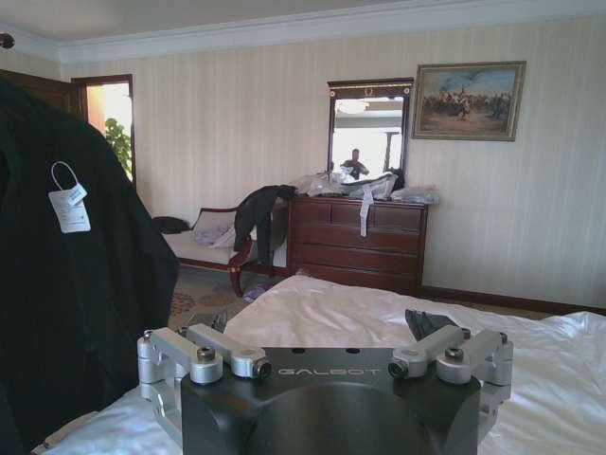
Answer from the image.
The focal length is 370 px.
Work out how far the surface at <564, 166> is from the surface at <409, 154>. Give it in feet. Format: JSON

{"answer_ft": 3.9}

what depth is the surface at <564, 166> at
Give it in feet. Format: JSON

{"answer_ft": 9.4}

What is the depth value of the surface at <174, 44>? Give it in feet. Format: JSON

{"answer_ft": 12.8}

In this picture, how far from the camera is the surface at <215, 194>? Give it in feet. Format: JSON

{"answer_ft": 13.1}

